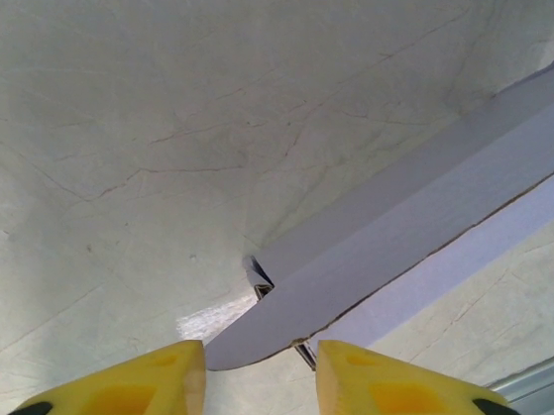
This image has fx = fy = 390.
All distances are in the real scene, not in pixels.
I'm wondering how far the spot at pixel (15, 272) is from the spot at pixel (246, 289). 135 mm
please estimate depth for the spot at pixel (381, 11) 241 mm
What's the distance from my viewpoint to the spot at pixel (246, 289)? 247 mm
Is the spot at pixel (386, 83) nearer to the camera than the spot at pixel (15, 272), or the other way round? The spot at pixel (15, 272)
Report the depth value at the spot at pixel (393, 173). 247 mm
is the spot at pixel (14, 261) closer than 400 mm to the camera
(yes/no) Yes
What is the depth value of the spot at pixel (129, 143)? 219 mm
Distance of the spot at pixel (381, 11) relative to the spot at pixel (386, 83)? 43 mm
